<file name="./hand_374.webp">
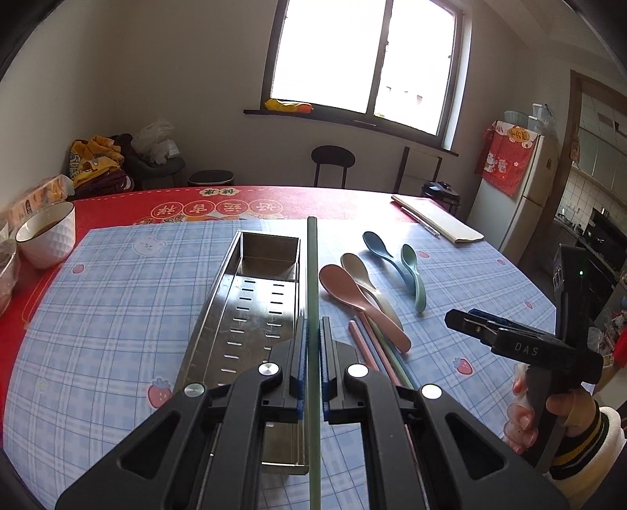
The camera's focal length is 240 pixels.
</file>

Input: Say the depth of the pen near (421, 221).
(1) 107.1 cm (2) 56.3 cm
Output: (2) 56.3 cm
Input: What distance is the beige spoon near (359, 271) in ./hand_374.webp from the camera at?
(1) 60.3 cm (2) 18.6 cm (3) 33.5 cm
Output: (3) 33.5 cm
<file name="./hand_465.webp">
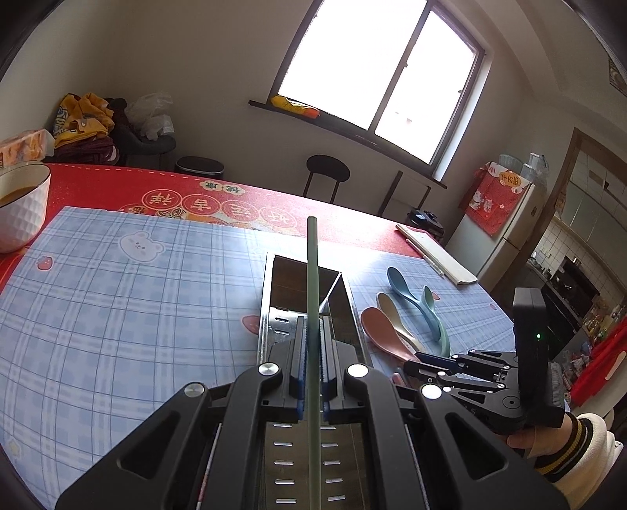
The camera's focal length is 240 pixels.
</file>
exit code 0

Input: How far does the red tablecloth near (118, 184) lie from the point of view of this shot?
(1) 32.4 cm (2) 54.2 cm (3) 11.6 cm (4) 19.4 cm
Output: (1) 32.4 cm
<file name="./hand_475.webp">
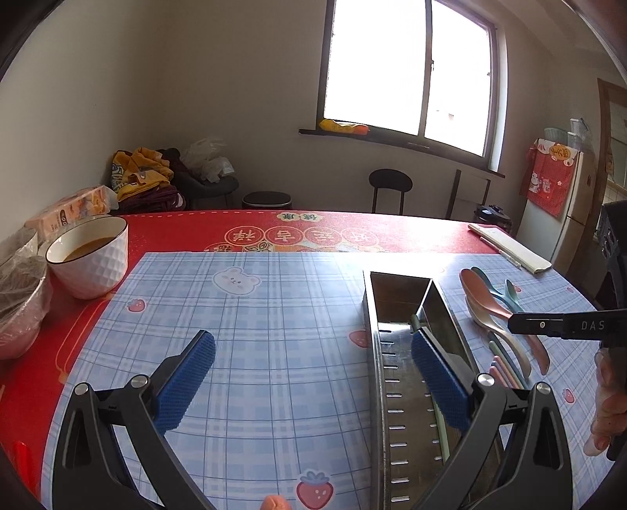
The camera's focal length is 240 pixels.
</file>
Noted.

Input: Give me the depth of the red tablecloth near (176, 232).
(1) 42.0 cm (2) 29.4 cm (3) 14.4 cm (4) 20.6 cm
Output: (1) 42.0 cm
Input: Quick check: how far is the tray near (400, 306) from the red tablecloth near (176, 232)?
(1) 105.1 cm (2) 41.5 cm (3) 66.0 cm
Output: (2) 41.5 cm
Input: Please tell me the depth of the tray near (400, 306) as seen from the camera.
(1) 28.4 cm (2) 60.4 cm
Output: (1) 28.4 cm
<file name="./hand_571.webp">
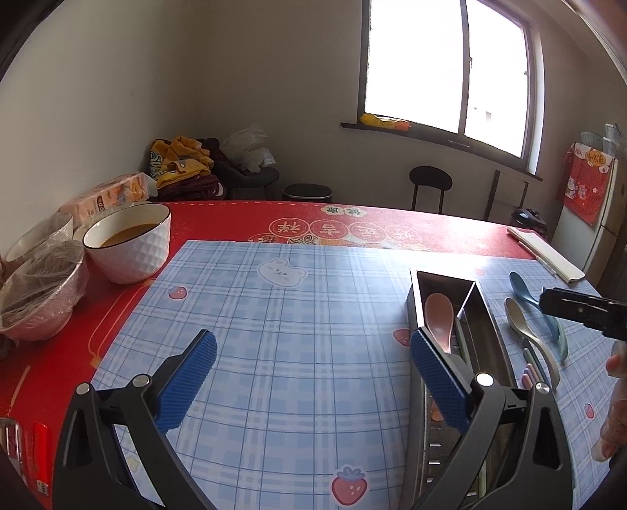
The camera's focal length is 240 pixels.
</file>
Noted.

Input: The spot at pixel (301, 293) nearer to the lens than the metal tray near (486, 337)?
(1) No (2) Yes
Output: (1) No
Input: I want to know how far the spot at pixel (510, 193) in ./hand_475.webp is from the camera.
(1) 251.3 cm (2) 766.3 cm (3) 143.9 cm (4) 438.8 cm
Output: (3) 143.9 cm
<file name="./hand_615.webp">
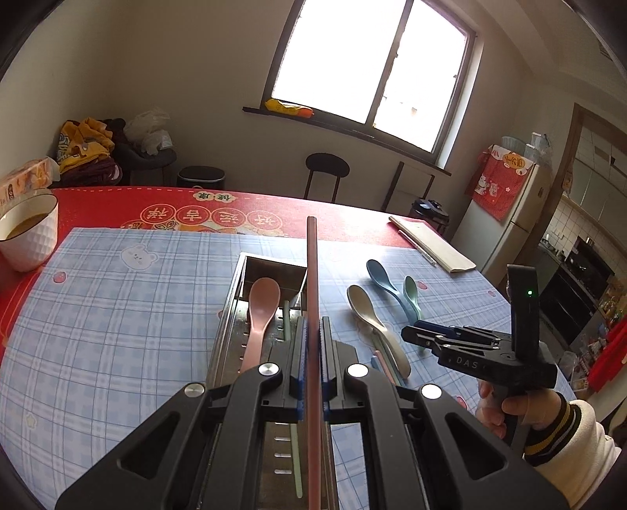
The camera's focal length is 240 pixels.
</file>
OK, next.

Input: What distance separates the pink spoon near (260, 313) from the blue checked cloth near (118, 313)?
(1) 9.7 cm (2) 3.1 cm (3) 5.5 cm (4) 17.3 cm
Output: (4) 17.3 cm
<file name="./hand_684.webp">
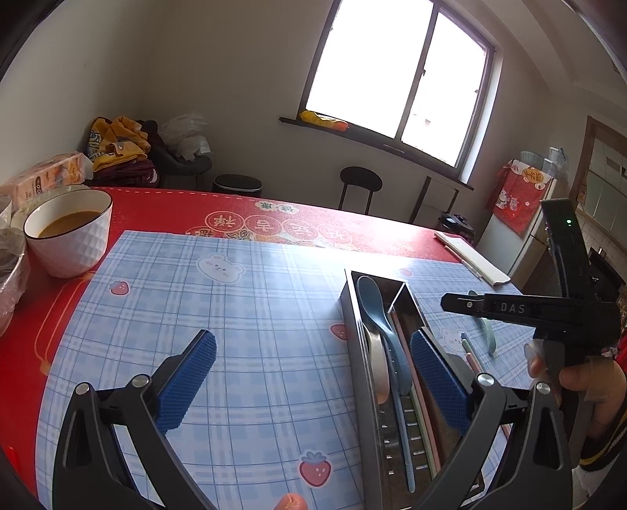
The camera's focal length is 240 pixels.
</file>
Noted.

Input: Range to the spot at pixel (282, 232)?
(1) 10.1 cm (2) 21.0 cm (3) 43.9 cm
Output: (3) 43.9 cm
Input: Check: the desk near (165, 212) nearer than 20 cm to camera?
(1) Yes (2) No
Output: (2) No
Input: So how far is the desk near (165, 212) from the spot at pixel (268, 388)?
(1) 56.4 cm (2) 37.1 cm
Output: (2) 37.1 cm
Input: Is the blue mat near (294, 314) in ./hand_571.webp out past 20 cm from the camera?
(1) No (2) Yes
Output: (2) Yes
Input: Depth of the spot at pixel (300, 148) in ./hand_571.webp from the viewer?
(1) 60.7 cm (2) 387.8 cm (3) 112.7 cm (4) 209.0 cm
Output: (3) 112.7 cm
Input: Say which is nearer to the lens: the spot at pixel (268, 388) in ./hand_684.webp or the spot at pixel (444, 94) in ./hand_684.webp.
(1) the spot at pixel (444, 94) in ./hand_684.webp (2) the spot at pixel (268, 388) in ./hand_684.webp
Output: (2) the spot at pixel (268, 388) in ./hand_684.webp
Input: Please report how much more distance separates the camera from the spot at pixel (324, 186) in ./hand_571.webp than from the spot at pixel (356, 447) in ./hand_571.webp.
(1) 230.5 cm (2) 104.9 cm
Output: (2) 104.9 cm
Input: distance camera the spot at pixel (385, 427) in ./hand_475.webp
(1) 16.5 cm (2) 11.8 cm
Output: (2) 11.8 cm
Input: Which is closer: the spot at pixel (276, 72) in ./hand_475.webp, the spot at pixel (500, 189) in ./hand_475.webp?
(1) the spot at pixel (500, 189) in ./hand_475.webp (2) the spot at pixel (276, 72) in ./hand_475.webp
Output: (2) the spot at pixel (276, 72) in ./hand_475.webp
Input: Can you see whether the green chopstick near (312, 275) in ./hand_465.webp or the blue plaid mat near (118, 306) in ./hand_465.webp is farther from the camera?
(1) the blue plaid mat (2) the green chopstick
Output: (1) the blue plaid mat
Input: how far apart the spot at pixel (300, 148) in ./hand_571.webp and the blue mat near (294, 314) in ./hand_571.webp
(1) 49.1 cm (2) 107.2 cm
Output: (2) 107.2 cm
